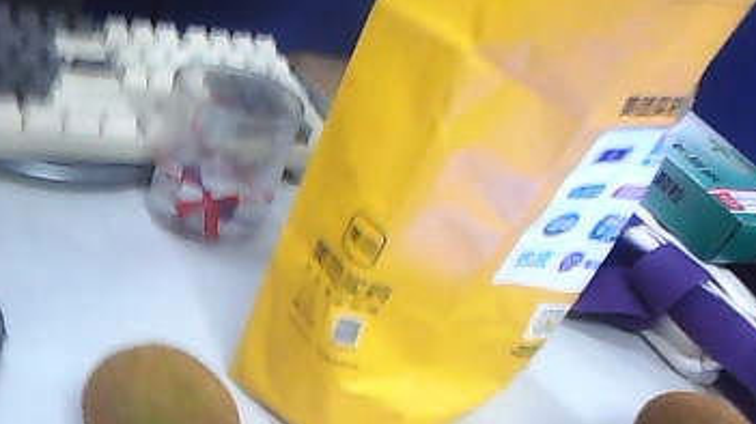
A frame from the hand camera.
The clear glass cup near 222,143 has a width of 3.0 inches.
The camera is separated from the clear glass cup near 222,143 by 21.9 inches.
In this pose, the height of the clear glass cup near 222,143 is 3.5 inches.
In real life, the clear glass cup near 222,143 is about 4.5 inches long.
